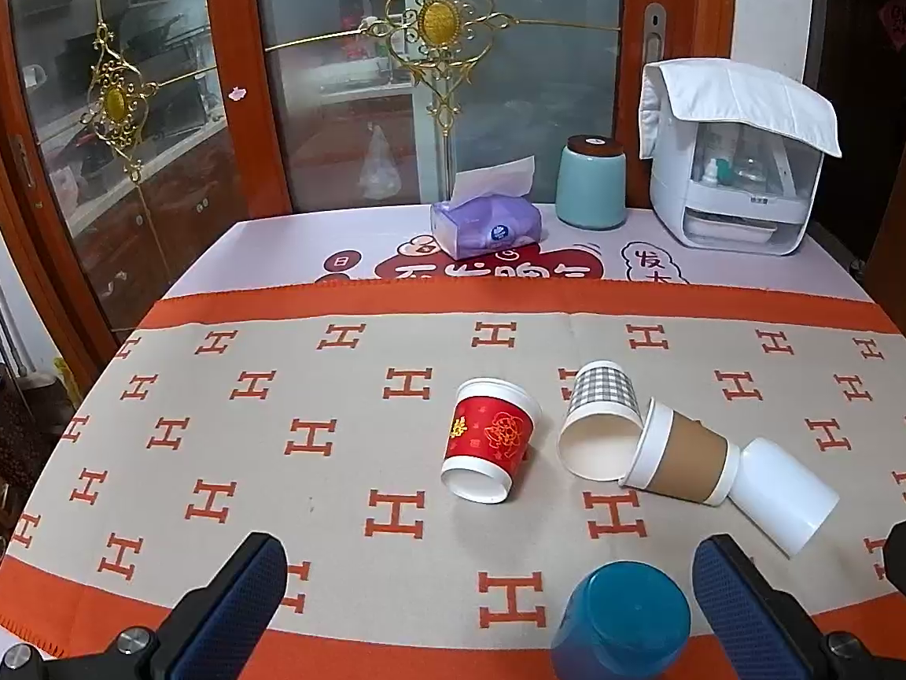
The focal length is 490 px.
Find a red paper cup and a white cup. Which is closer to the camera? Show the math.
Red paper cup: pixel (492, 423), depth ≈ 34.8 cm
White cup: pixel (776, 491), depth ≈ 30.9 cm
Comparison: 30.9 < 34.8
Closer to the camera: white cup
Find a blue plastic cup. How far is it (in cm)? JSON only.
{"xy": [624, 630], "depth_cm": 20.4}
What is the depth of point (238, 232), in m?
0.752
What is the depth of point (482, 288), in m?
0.578
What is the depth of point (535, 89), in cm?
67.3
